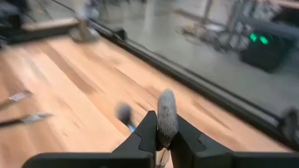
Tell me the distance from the camera to the spot at (155, 4). Give it in m. Answer: 4.27 m.
Judging by depth only, is the brush at (166, 116) nearer to the viewer than the spot at (93, 40)? Reply YES or NO. Answer: YES.
Report the depth value at the spot at (237, 32). Give it in m. Answer: 2.63 m.
Range to the spot at (289, 13), in m? Answer: 2.12 m.
What's the z-distance of the spot at (137, 87) from the camera, in m? Answer: 0.44 m.
